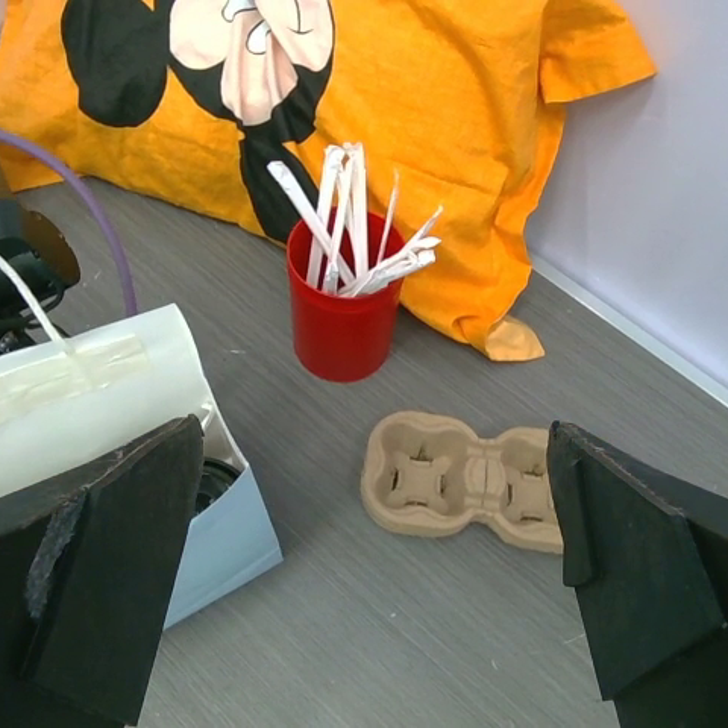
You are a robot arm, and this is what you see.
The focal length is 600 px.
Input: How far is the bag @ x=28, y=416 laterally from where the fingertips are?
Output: Left: 195 mm.
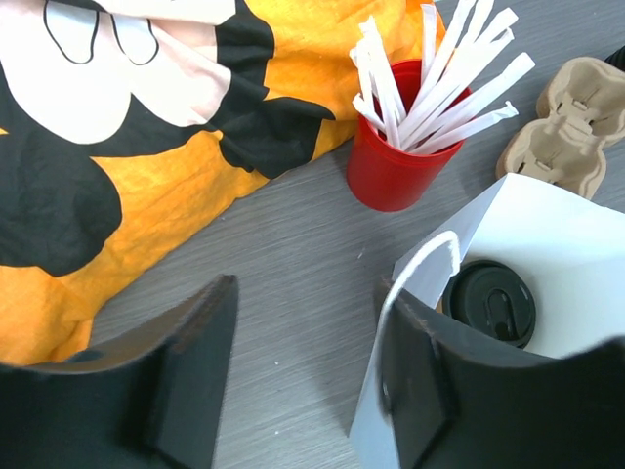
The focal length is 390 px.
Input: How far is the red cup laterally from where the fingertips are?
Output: Right: 83 mm.
